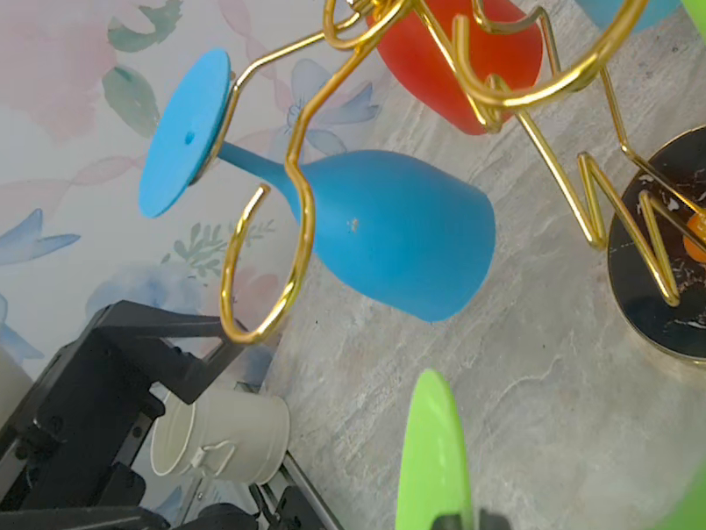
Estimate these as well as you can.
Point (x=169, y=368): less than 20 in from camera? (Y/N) Y.
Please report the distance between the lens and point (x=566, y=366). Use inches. 17.0
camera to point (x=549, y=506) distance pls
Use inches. 16.3
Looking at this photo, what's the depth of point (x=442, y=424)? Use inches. 4.2
